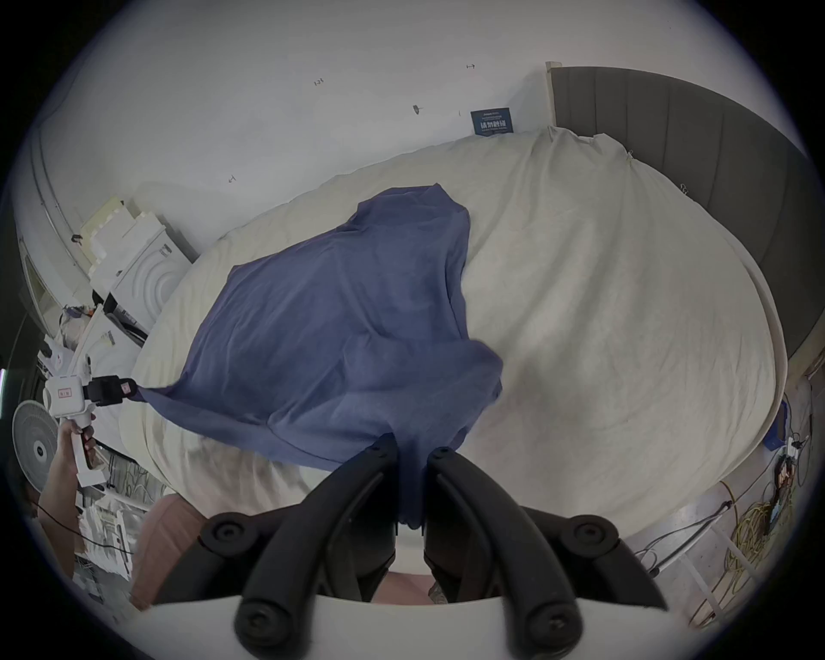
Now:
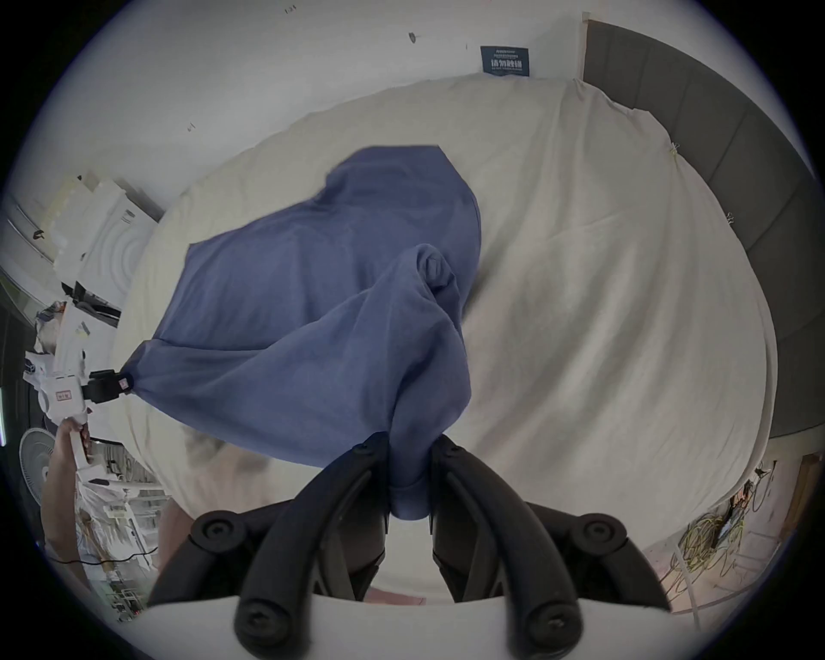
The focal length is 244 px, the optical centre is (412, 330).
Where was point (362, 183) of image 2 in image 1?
[385, 210]
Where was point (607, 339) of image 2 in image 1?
[579, 279]
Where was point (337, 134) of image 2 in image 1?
[362, 186]
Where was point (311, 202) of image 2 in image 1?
[347, 224]
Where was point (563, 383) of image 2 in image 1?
[547, 310]
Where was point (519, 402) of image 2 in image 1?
[513, 327]
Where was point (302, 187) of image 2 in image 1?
[337, 221]
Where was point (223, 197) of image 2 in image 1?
[264, 234]
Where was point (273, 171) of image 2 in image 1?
[310, 213]
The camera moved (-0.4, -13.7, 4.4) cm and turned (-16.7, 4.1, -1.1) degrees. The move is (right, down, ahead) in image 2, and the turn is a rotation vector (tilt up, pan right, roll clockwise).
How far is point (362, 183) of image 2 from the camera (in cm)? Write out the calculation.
In image 1: (385, 210)
Lens distortion: too large to triangulate
Depth by eye ≈ 28.7 cm
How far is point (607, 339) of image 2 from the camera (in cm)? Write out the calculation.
In image 1: (579, 279)
Lens distortion: too large to triangulate
Depth by eye ≈ 18.8 cm
